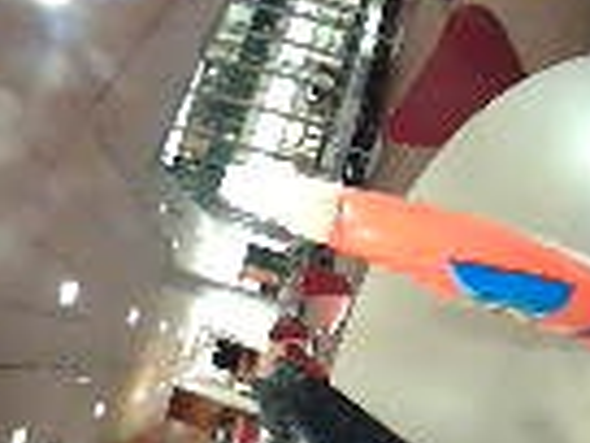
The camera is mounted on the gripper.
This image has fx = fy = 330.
What's the distance to the point at 80,184 from the camera position?
A) 4.02 meters
B) 2.81 meters
Answer:
B) 2.81 meters
If you measured straight from the point at 75,353 to the point at 23,154 with a ruler, what would you get?
A) 0.73 meters
B) 1.10 meters
C) 2.50 meters
D) 1.66 meters
Answer:
C) 2.50 meters
What depth does the camera see the point at 75,353 at?
A) 3.23 meters
B) 0.72 meters
C) 1.53 meters
Answer:
A) 3.23 meters
Report the depth value at the point at 557,180.
A) 0.06 meters
B) 0.28 meters
C) 0.13 meters
Answer:
B) 0.28 meters
Check whether the point at 514,71 lies at a greater depth than the point at 370,406.
A) No
B) Yes
Answer:
B) Yes
